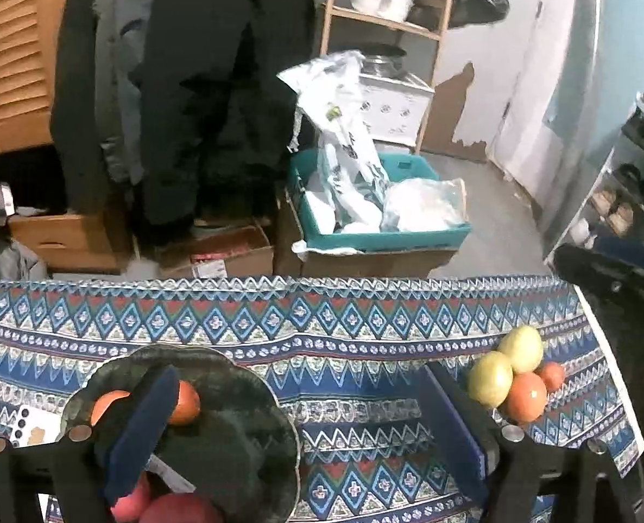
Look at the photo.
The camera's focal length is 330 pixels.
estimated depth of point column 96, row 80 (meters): 0.384
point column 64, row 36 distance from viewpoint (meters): 0.331
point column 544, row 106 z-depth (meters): 1.375
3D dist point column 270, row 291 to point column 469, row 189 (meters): 1.455
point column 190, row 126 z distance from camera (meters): 0.471
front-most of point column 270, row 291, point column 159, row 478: point column 159, row 478
